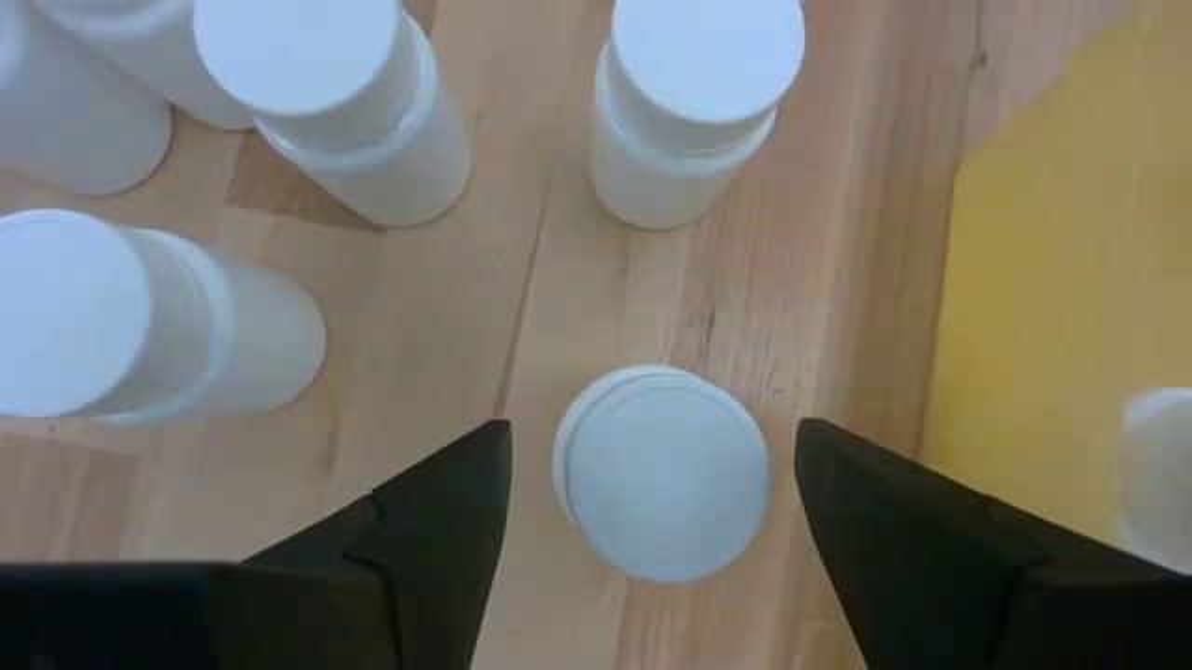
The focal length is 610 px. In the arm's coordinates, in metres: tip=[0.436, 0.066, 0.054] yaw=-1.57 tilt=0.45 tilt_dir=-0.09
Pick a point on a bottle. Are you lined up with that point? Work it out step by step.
Bottle: at (701, 58)
Where the gripper would land: (657, 441)
Gap right in the picture ≈ 0.007 m
Gap up in the picture ≈ 0.068 m
Picture right, in the arm's axes = (cos(yaw), sin(yaw)) = (cos(-1.57), sin(-1.57)) = (0.001, -1.000)
Picture up, in the arm's axes = (-sin(yaw), cos(yaw)) = (1.000, 0.001)
Move = gap right · picture right + gap up · picture up = 0.007 · (0.001, -1.000) + 0.068 · (1.000, 0.001) = (0.068, -0.007) m
Goal = tip + move = (0.436, 0.066) + (0.068, -0.007) = (0.504, 0.059) m
Length of the move = √(0.068² + (-0.007)²) = 0.068 m
Lined up (within 0.02 m)? 0.068 ≥ 0.02, so no
